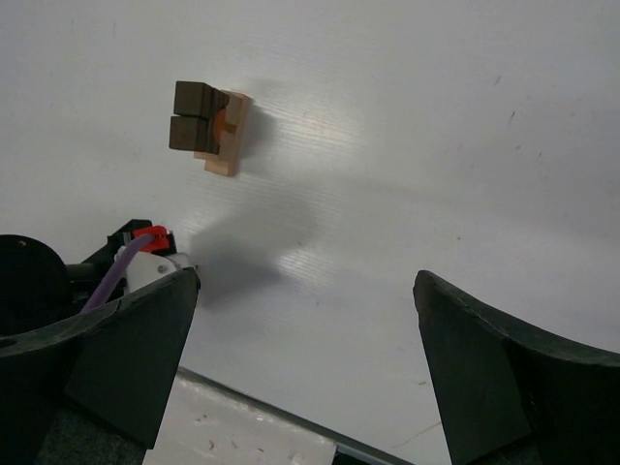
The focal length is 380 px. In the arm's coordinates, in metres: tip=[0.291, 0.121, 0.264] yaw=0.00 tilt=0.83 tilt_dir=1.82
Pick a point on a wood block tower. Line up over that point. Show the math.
Wood block tower: at (208, 127)
Going straight down, the gripper lands at: (382, 230)
Gap right in the image: about -0.152 m
Gap up in the image: about 0.099 m
Image right, in the arm's axes = (cos(yaw), sin(yaw)) = (cos(0.00), sin(0.00)) = (1.000, 0.000)
Image up, in the arm's axes = (-sin(yaw), cos(yaw)) = (0.000, 1.000)
Move = gap right * image right + gap up * image up = -0.152 * (1.000, 0.000) + 0.099 * (0.000, 1.000) = (-0.152, 0.099) m
Goal = tip + move = (0.291, 0.121) + (-0.152, 0.099) = (0.139, 0.220) m
Length of the move = sqrt((-0.152)^2 + 0.099^2) = 0.181 m
Lined up to begin with (within 0.02 m)? 0.181 >= 0.02, so no
